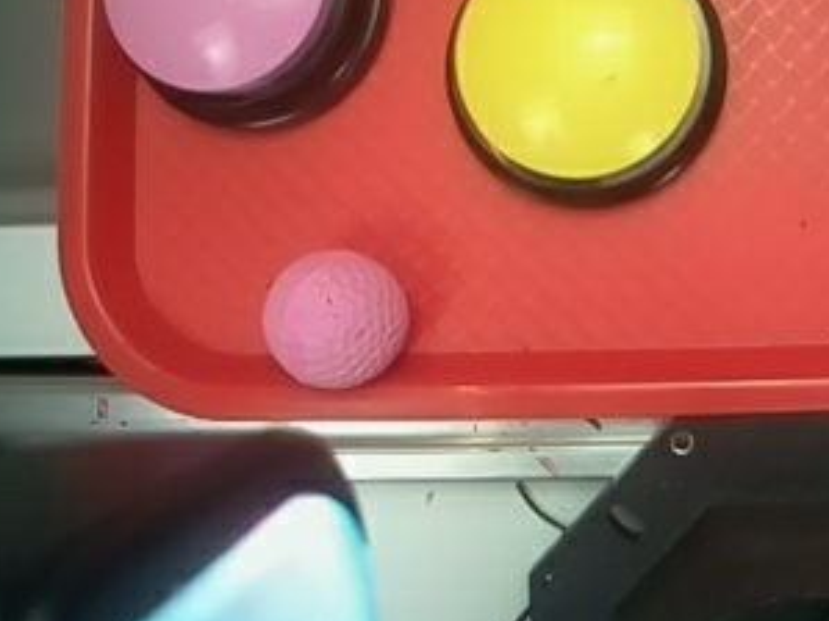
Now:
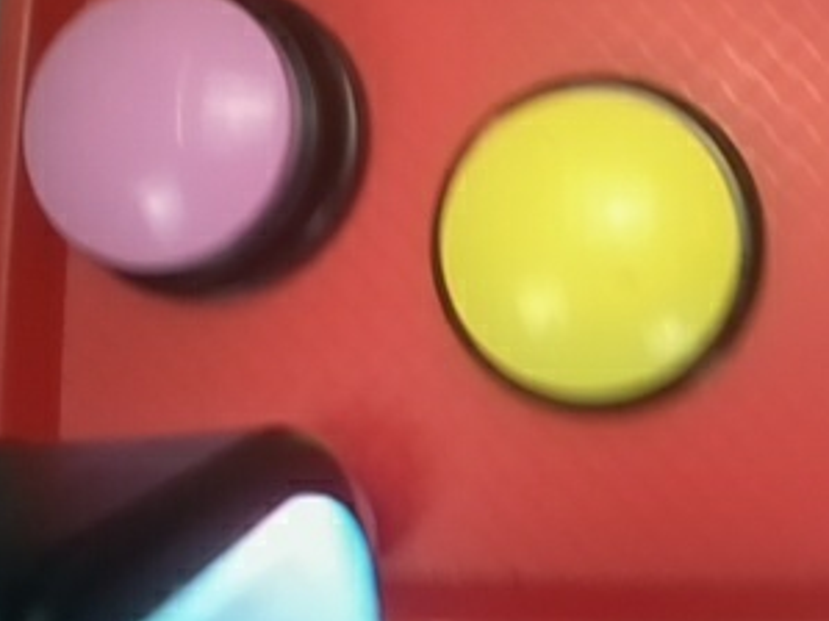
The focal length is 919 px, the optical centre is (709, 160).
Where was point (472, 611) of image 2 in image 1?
[490, 380]
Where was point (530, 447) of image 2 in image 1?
[536, 245]
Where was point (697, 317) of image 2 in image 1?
[671, 117]
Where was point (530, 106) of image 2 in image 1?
out of view
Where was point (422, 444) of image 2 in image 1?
[445, 246]
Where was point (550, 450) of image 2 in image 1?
[552, 247]
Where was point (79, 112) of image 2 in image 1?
out of view
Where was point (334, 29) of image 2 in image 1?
out of view
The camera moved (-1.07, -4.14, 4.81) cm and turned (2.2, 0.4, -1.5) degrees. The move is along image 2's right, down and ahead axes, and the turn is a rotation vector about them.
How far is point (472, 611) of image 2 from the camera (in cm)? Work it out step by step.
In image 1: (490, 380)
Lens distortion: too large to triangulate
Estimated depth ≈ 24.2 cm
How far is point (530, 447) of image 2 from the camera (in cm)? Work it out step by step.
In image 1: (536, 245)
Lens distortion: small
Corrected for the turn = (536, 245) rotated by (-2.2, -0.4, 1.5) degrees = (526, 276)
Shift in y = 276 − 447 = -171 px
Pixels from centre = 276 − 160 = 116 px
Depth = (focal length × move down − pixels from centre × move ahead) ÷ shift = (919 × (-4.14) − 116 × 4.81) ÷ (-171) = (-3804.66 − 557.96) ÷ (-171) = -4362.62 ÷ (-171) = 25.5 cm
